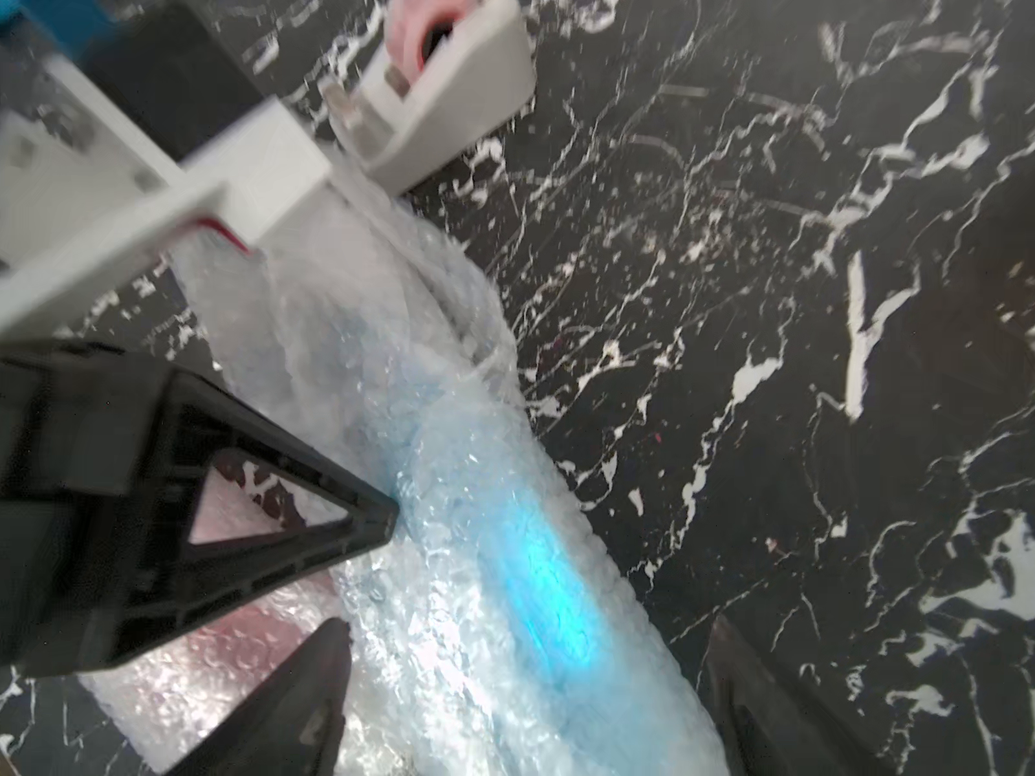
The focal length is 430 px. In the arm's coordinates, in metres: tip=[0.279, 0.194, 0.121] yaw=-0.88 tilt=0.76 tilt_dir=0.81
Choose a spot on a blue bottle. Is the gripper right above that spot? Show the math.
Blue bottle: at (554, 570)
Going straight down, the gripper lands at: (552, 603)
Offset right in the picture ≈ 0.001 m
Offset up in the picture ≈ 0.009 m
Picture right, in the arm's axes = (cos(yaw), sin(yaw)) = (cos(-0.88), sin(-0.88)) = (0.637, -0.771)
Picture up, in the arm's axes = (-sin(yaw), cos(yaw)) = (0.771, 0.637)
Move = offset right * picture right + offset up * picture up = 0.001 * (0.637, -0.771) + 0.009 * (0.771, 0.637) = (0.008, 0.005) m
Goal = tip + move = (0.279, 0.194) + (0.008, 0.005) = (0.287, 0.199) m
Length of the move = sqrt(0.008^2 + 0.005^2) = 0.009 m
Lined up (within 0.02 m)? 0.009 < 0.02, so yes
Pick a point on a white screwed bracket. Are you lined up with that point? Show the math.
White screwed bracket: at (129, 194)
Going straight down, the gripper lands at: (552, 603)
Offset right in the picture ≈ -0.098 m
Offset up in the picture ≈ 0.095 m
Picture right, in the arm's axes = (cos(yaw), sin(yaw)) = (cos(-0.88), sin(-0.88)) = (0.637, -0.771)
Picture up, in the arm's axes = (-sin(yaw), cos(yaw)) = (0.771, 0.637)
Move = offset right * picture right + offset up * picture up = -0.098 * (0.637, -0.771) + 0.095 * (0.771, 0.637) = (0.011, 0.136) m
Goal = tip + move = (0.279, 0.194) + (0.011, 0.136) = (0.290, 0.330) m
Length of the move = sqrt(0.011^2 + 0.136^2) = 0.136 m
Lined up (within 0.02 m)? 0.136 >= 0.02, so no
